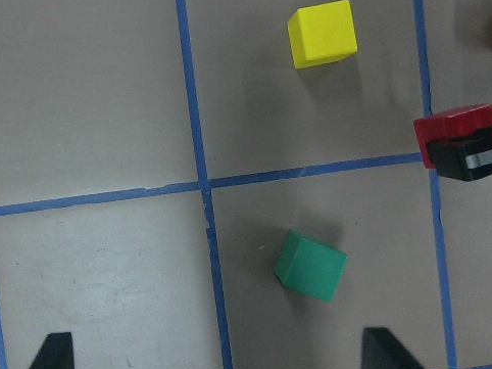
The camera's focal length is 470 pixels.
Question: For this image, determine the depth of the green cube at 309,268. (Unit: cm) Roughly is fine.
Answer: 45 centimeters

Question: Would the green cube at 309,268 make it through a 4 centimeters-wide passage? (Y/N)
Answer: N

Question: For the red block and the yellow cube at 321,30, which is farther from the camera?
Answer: The yellow cube

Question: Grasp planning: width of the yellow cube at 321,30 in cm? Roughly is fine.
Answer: 6 centimeters

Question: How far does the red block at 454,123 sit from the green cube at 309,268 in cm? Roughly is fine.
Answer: 18 centimeters

